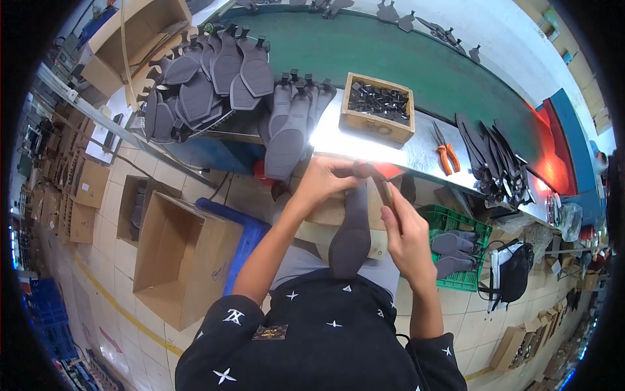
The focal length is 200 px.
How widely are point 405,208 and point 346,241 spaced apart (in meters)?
0.166

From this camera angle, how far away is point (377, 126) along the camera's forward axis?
1.394 feet

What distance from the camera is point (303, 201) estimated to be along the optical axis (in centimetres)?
34.4

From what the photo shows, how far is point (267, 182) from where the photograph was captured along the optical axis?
1.221 meters

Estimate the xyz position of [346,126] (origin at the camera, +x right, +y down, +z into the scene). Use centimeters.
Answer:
(7.3, -18.3, 45.7)

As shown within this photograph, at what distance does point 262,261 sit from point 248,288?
2.70 inches

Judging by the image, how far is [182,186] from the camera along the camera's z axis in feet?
4.082

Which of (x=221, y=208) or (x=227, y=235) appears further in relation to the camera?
(x=221, y=208)

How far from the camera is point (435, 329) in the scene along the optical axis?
0.899 ft

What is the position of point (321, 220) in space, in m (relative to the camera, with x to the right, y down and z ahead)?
(0.009, 0.038, 0.402)

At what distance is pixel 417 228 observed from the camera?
0.800ft

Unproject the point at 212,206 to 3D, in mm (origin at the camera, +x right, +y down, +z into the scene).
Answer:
(-538, 25, 930)

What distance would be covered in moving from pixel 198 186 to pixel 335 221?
4.057ft

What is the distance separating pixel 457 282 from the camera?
625 mm

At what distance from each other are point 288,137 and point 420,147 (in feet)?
1.129

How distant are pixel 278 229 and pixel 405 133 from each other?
0.357 meters

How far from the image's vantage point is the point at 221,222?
2.188 ft

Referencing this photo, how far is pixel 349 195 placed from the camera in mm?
394

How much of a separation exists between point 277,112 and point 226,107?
127mm
